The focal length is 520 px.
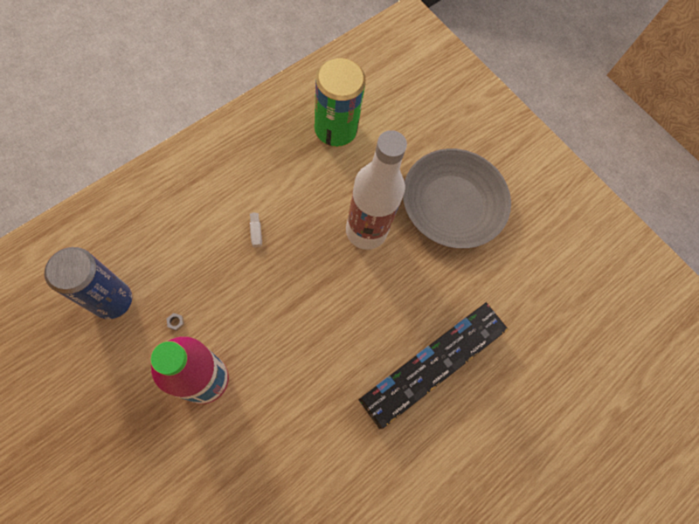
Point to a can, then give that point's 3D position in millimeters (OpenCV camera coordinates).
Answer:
[87,283], at (-280, 23, 555)

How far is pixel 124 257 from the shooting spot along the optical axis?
2.302 feet

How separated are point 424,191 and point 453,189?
45 mm

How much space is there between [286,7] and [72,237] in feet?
4.981

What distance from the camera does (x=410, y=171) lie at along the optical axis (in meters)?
0.751

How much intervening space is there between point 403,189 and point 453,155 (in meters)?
0.203

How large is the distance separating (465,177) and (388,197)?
233mm

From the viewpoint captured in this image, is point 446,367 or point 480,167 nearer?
point 446,367

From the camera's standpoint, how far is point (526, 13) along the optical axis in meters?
1.999

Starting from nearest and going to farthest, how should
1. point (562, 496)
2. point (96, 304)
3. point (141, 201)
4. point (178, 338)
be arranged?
point (178, 338)
point (96, 304)
point (562, 496)
point (141, 201)

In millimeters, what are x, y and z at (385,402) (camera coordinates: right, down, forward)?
(44, 171, 634)

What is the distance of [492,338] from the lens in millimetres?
671

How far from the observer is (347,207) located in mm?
752

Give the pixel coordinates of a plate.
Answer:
(457, 198)

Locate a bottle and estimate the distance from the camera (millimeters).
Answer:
(189, 370), 507 millimeters

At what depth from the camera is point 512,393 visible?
68.5 centimetres

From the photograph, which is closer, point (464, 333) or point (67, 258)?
point (67, 258)

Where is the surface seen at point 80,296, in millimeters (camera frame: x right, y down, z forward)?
(-293, 38, 567)

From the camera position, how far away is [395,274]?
28.54 inches

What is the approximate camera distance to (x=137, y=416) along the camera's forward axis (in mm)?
639
